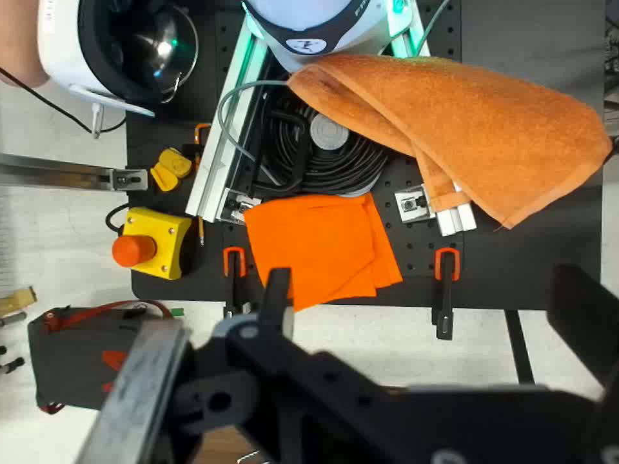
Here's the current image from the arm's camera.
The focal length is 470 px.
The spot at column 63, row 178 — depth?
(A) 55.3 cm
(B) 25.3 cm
(A)
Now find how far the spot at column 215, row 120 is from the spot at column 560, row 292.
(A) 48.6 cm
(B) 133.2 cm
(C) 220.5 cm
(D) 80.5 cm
(A)
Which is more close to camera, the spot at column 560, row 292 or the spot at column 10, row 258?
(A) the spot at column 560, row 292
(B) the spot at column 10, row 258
(A)
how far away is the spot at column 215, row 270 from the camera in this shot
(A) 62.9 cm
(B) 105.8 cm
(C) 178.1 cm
(A)
